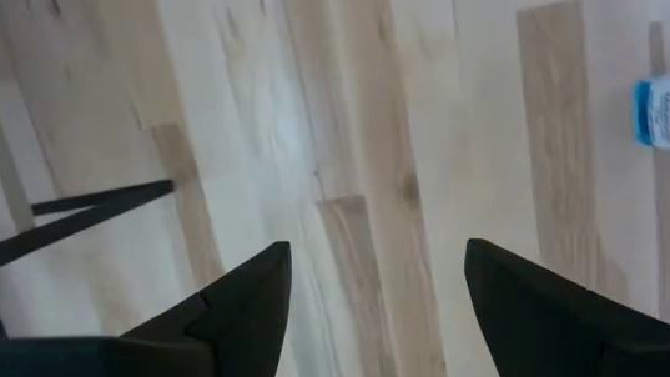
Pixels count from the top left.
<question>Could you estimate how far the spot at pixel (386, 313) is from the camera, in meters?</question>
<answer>about 0.350 m</answer>
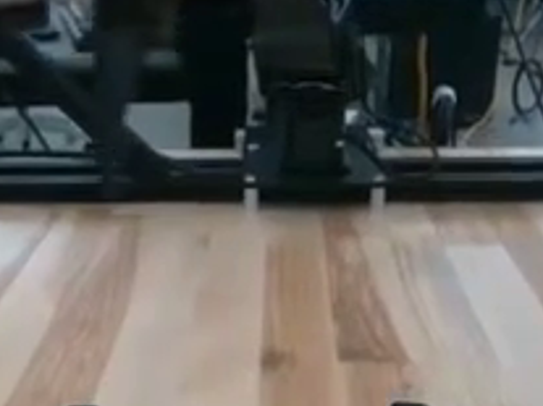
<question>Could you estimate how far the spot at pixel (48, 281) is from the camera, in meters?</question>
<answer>about 0.596 m</answer>
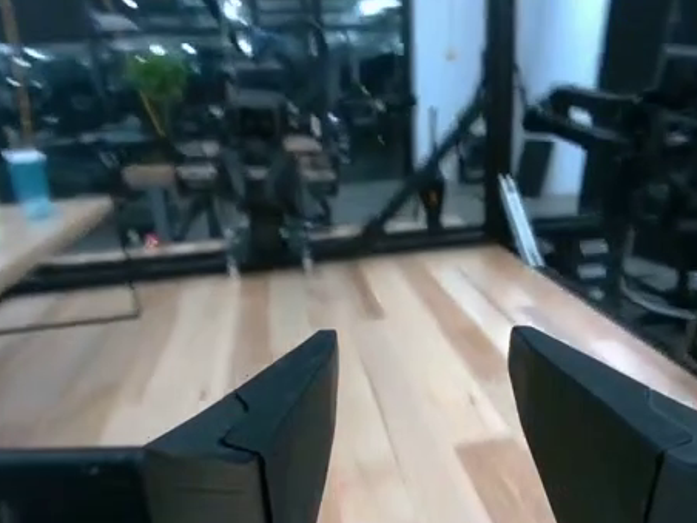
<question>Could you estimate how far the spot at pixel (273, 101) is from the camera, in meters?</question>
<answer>about 0.568 m</answer>
